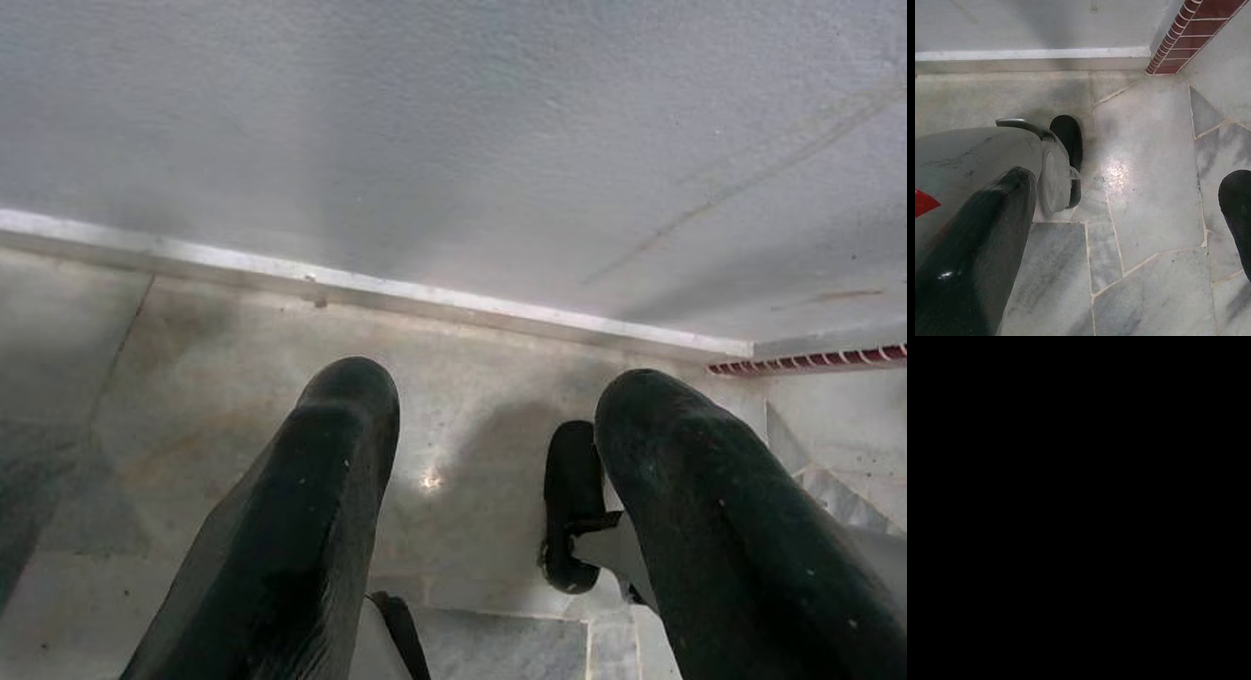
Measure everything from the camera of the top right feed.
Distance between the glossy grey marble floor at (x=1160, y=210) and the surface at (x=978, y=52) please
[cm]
48.3cm

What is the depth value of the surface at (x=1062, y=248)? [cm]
64.5cm from the camera.

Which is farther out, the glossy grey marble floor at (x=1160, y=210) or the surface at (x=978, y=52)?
The more distant is the glossy grey marble floor at (x=1160, y=210).

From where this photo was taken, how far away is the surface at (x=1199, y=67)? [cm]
It's 59.3cm away.

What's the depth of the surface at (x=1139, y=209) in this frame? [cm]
The depth is 62.9cm.

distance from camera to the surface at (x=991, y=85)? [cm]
Approximately 62.9cm.

